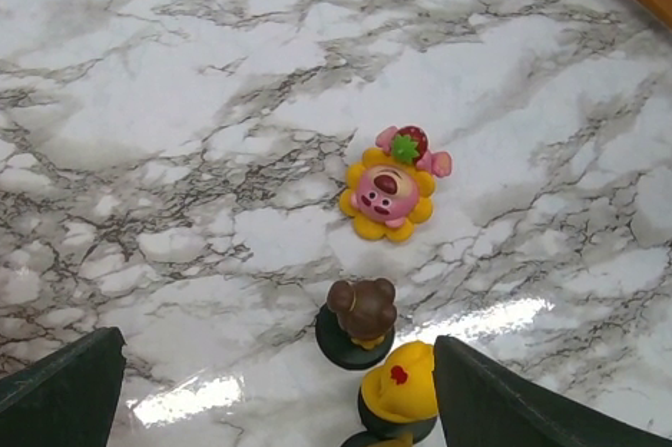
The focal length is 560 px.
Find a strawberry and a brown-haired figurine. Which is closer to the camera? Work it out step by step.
Strawberry: at (410, 143), depth ≈ 31.6 cm
Brown-haired figurine: at (356, 323), depth ≈ 28.5 cm
Compare the depths: 28.5 < 31.6
Closer to the camera: brown-haired figurine
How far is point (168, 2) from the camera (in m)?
0.389
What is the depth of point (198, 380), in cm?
32.1
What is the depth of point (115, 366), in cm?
14.6
